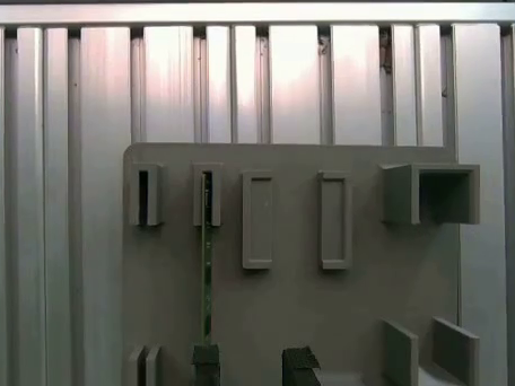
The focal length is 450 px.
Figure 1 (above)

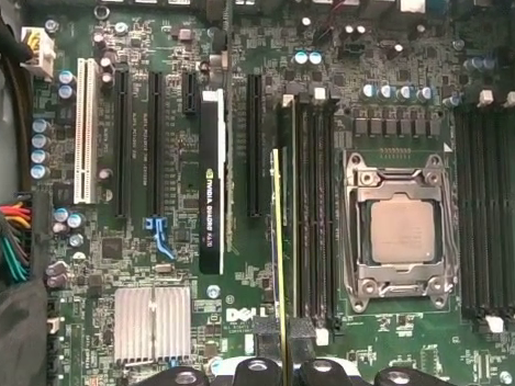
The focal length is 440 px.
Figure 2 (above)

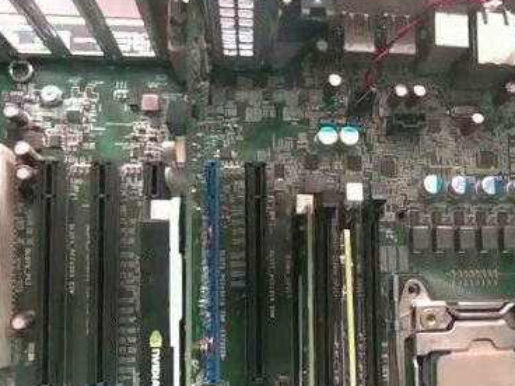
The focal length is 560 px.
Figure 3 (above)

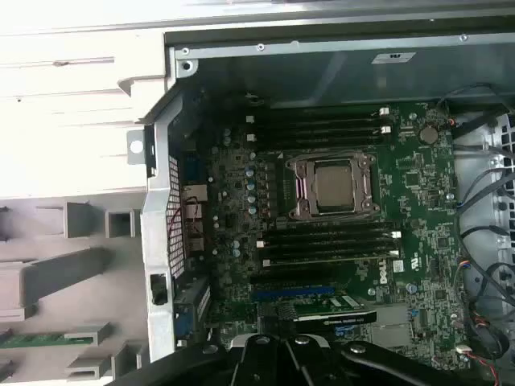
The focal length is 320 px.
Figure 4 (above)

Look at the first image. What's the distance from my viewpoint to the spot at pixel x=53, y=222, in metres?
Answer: Approximately 0.271 m.
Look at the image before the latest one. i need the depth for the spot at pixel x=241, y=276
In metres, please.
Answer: Its depth is about 0.231 m.
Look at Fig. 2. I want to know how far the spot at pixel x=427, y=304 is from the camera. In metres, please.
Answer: Estimated at 0.292 m.
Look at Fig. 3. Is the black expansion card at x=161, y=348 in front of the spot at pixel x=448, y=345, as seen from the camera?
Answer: Yes
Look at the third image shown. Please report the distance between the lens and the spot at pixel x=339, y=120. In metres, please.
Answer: The spot at pixel x=339, y=120 sits about 0.245 m away.
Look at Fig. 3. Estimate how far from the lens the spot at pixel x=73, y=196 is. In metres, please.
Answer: 0.236 m from the camera.
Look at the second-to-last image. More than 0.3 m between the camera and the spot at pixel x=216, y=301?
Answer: No
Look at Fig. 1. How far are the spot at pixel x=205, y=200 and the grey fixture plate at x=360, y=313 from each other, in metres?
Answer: Estimated: 0.119 m.
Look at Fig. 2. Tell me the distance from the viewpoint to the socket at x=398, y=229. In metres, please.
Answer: Looks like 0.283 m.
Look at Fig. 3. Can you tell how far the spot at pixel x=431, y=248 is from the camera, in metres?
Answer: It's 0.235 m away.
